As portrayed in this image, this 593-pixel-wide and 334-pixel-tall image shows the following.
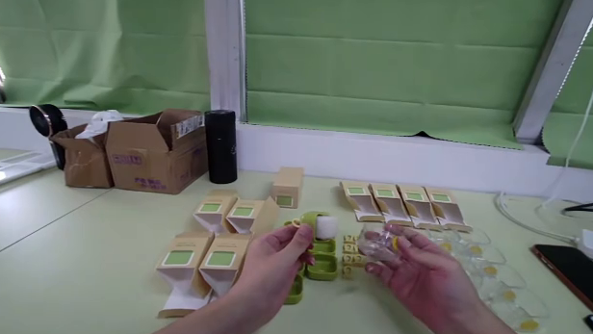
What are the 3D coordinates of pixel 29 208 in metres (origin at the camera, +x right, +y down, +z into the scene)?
(-0.517, 0.100, 0.634)

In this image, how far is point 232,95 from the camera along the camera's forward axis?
778mm

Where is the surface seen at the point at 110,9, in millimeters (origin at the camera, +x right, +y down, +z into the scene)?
(-459, -513, 706)

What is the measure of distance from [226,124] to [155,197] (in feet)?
0.833

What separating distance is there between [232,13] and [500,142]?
75.5 cm

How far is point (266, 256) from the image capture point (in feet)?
1.201

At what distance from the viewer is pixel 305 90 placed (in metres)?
0.829

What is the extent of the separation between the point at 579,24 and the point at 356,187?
0.638 meters

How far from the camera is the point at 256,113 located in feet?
2.760

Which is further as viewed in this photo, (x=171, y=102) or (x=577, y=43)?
(x=171, y=102)

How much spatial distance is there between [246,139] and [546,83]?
28.85 inches

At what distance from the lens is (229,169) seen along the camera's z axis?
737 millimetres

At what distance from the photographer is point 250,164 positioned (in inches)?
31.50

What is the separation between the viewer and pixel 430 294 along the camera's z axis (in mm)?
346

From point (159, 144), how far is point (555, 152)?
86.5cm

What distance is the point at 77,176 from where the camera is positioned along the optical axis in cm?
70.4

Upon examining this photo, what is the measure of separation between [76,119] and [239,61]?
493 millimetres

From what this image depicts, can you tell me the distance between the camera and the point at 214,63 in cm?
72.3

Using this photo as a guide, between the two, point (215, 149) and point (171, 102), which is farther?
point (171, 102)

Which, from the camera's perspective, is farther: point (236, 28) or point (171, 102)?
point (171, 102)

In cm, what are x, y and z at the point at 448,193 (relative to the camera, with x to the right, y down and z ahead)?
(31.9, 7.1, 65.5)
